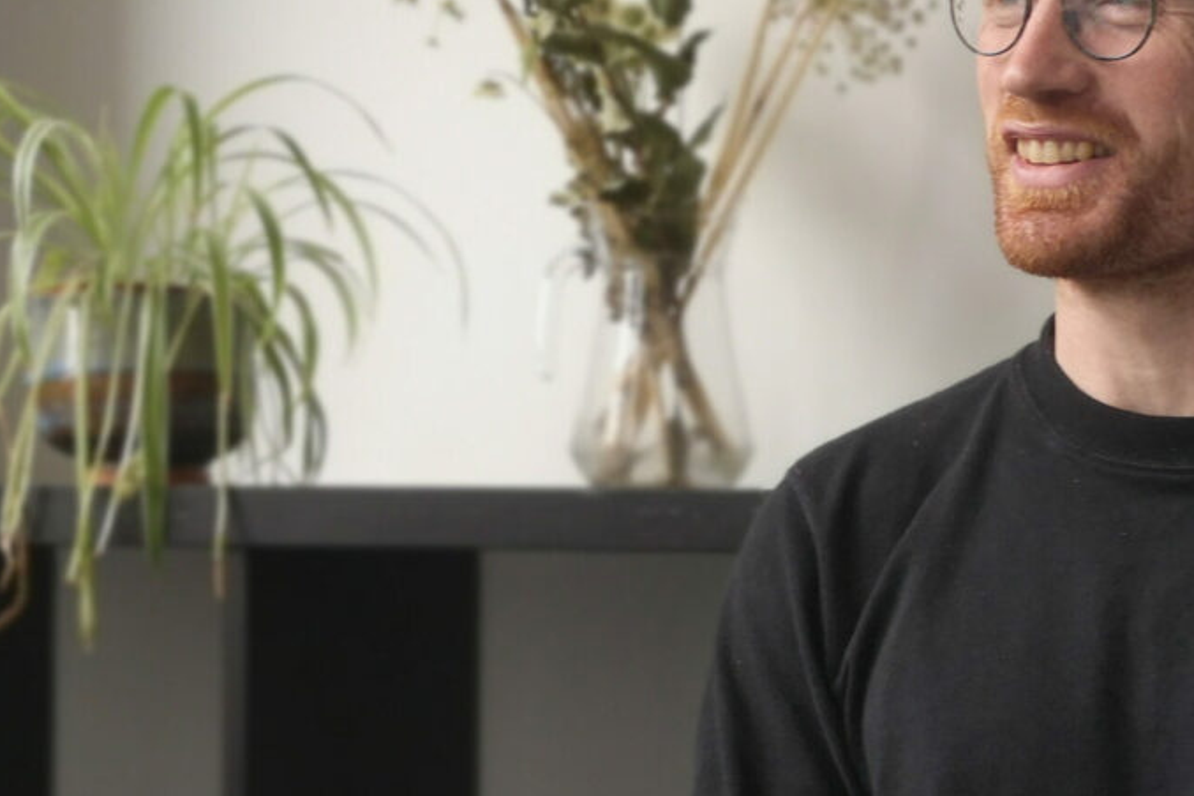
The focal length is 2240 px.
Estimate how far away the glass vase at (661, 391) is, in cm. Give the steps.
Opposite edges: (625, 264), (625, 490)
Actual size ≈ 19.3 cm
Size in pixels = 490 - 264 = 226 px
Depth = focal length * actual size / size in pixels = 2240 * 19.3 / 226 = 191.3 cm
